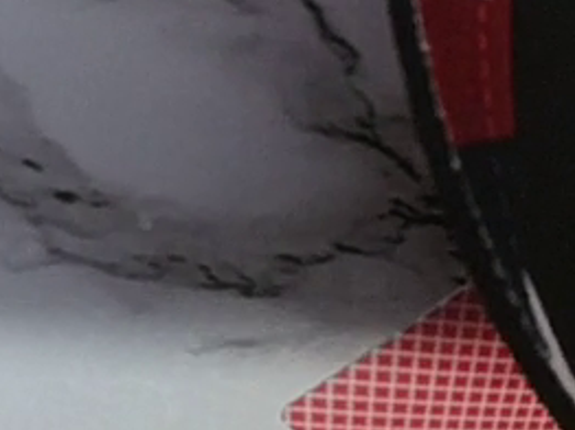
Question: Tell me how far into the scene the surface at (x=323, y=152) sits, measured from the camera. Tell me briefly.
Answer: Approximately 8.5 centimeters.

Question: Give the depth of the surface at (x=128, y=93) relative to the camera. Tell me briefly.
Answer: Looks like 7.7 centimeters.

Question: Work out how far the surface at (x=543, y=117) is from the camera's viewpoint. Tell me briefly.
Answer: 8.5 centimeters.

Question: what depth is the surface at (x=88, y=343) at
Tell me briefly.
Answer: Close to 9.5 centimeters.

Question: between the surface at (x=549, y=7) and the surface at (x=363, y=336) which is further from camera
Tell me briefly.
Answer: the surface at (x=363, y=336)

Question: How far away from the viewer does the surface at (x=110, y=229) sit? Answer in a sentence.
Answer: The camera is 8.6 centimeters from the surface at (x=110, y=229).

